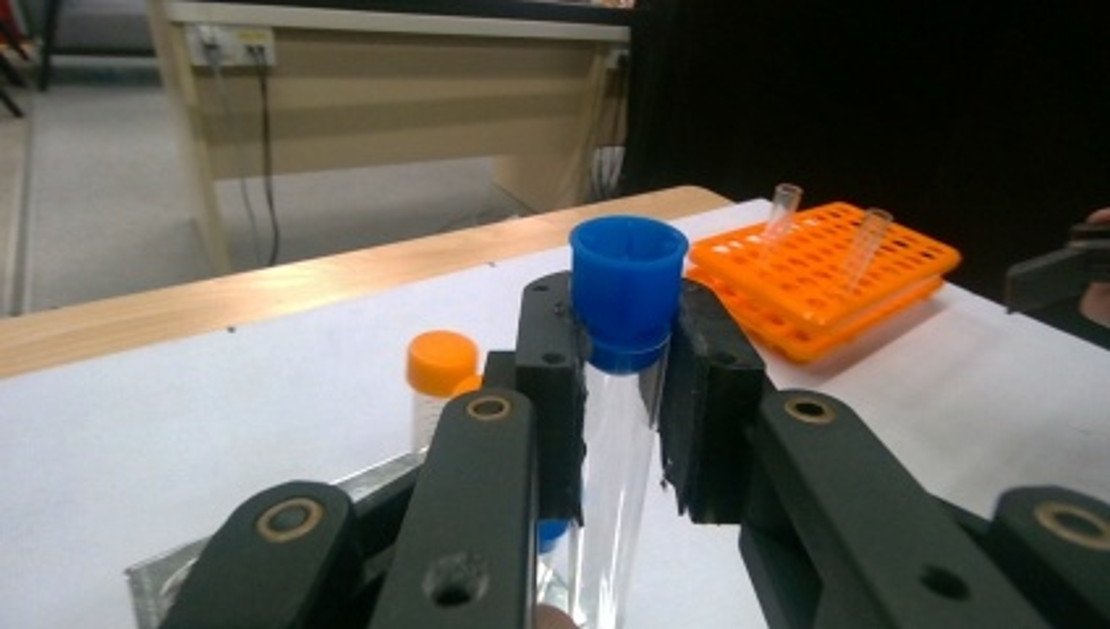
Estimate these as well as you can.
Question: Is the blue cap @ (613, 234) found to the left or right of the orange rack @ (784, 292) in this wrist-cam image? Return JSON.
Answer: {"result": "left"}

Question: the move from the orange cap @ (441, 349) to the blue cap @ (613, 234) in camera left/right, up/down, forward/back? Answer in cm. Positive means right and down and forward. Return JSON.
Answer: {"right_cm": 4.4, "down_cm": -2.5, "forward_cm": -6.4}

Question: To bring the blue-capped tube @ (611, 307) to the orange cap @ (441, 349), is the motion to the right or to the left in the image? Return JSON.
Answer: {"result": "left"}

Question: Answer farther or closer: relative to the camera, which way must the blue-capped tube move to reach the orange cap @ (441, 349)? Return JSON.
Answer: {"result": "farther"}

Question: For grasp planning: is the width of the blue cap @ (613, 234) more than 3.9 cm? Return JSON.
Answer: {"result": false}

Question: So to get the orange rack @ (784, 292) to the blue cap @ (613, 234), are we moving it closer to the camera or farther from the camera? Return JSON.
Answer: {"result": "closer"}

